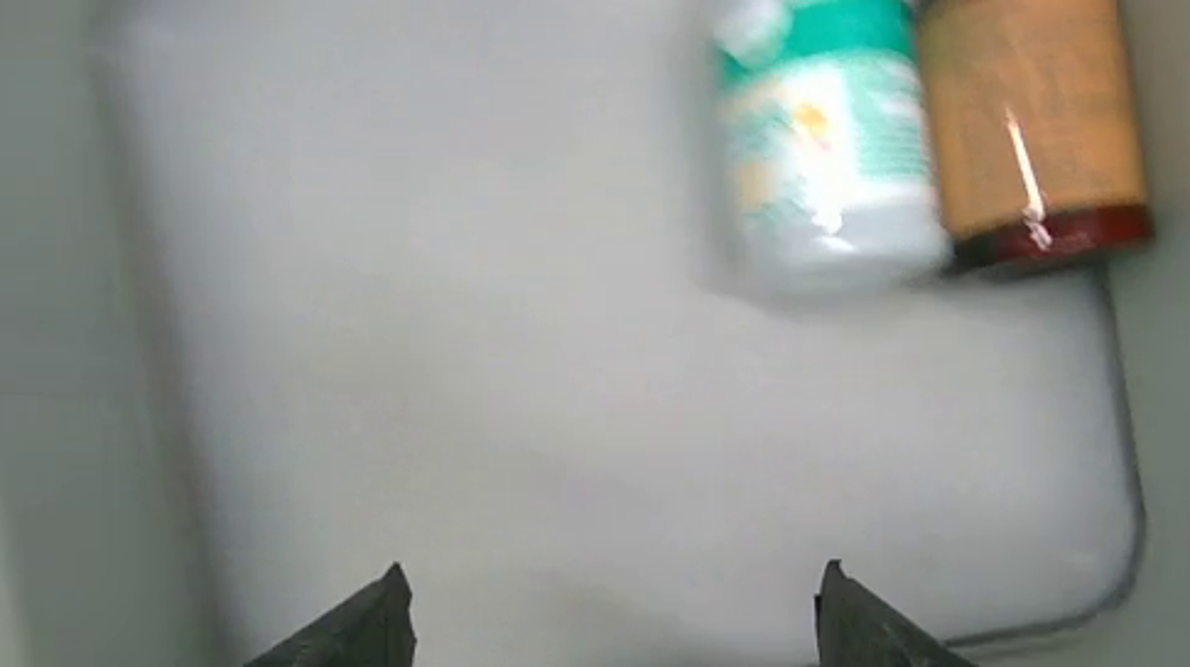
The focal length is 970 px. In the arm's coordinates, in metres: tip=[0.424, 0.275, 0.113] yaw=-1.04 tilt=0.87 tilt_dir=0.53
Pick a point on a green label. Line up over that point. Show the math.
Green label: pixel (823, 116)
Going straight down, the gripper lands at: (625, 555)
Offset right in the picture ~ 0.041 m
Offset up in the picture ~ 0.092 m
Picture right, in the arm's axes = (cos(yaw), sin(yaw)) = (cos(-1.04), sin(-1.04)) = (0.506, -0.862)
Picture up, in the arm's axes = (-sin(yaw), cos(yaw)) = (0.862, 0.506)
Move = offset right * picture right + offset up * picture up = 0.041 * (0.506, -0.862) + 0.092 * (0.862, 0.506) = (0.100, 0.011) m
Goal = tip + move = (0.424, 0.275) + (0.100, 0.011) = (0.524, 0.286) m
Distance to move = sqrt(0.100**2 + 0.011**2) = 0.101 m
Lined up already (within 0.02 m)? 0.101 >= 0.02, so no
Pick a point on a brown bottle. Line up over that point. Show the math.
Brown bottle: pixel (1034, 91)
Going straight down, the gripper lands at: (625, 555)
Offset right in the picture ~ 0.084 m
Offset up in the picture ~ 0.097 m
Picture right, in the arm's axes = (cos(yaw), sin(yaw)) = (cos(-1.04), sin(-1.04)) = (0.506, -0.862)
Picture up, in the arm's axes = (-sin(yaw), cos(yaw)) = (0.862, 0.506)
Move = offset right * picture right + offset up * picture up = 0.084 * (0.506, -0.862) + 0.097 * (0.862, 0.506) = (0.126, -0.023) m
Goal = tip + move = (0.424, 0.275) + (0.126, -0.023) = (0.550, 0.252) m
Distance to move = sqrt(0.126**2 + (-0.023)**2) = 0.128 m
Lined up already (within 0.02 m)? 0.128 >= 0.02, so no
